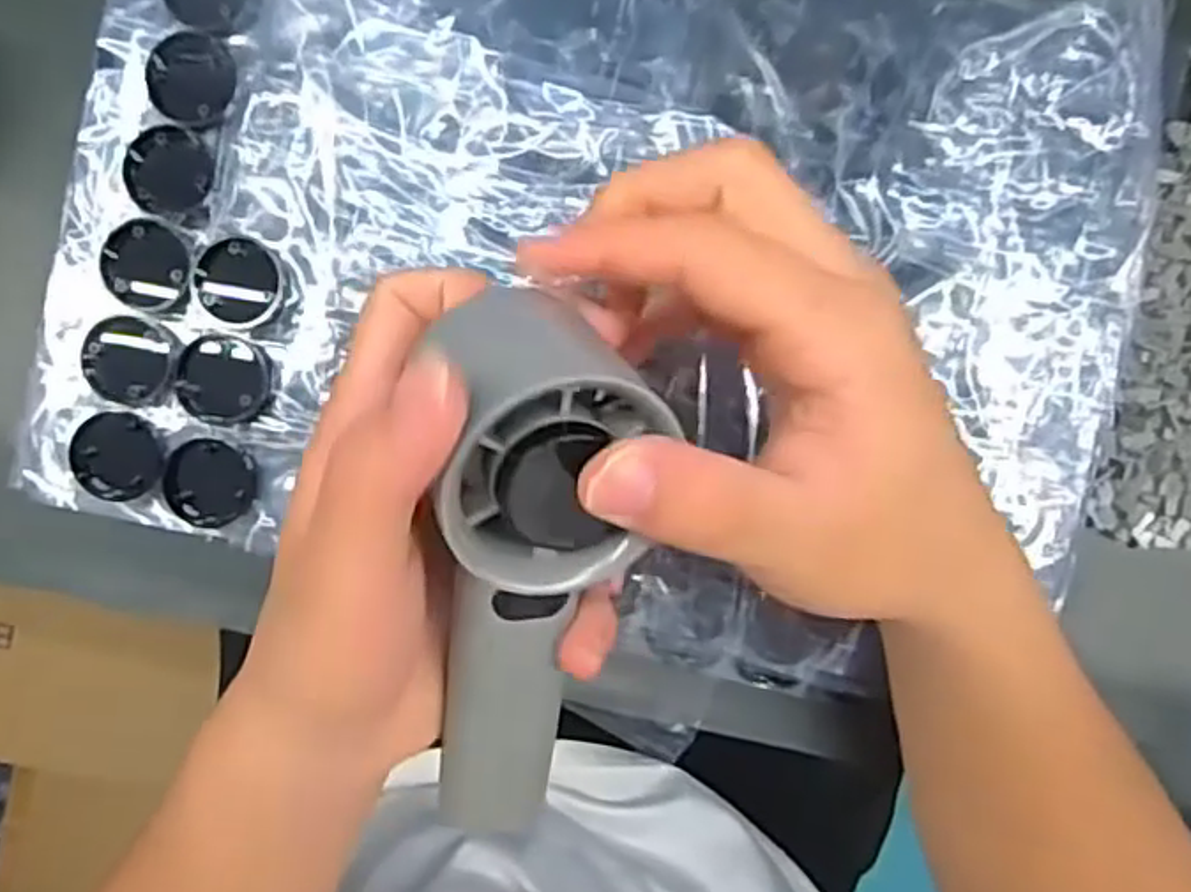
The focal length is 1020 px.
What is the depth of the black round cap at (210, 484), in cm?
35.2
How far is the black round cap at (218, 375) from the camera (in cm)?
34.4
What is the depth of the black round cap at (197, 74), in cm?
34.1
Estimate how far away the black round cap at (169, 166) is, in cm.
34.2
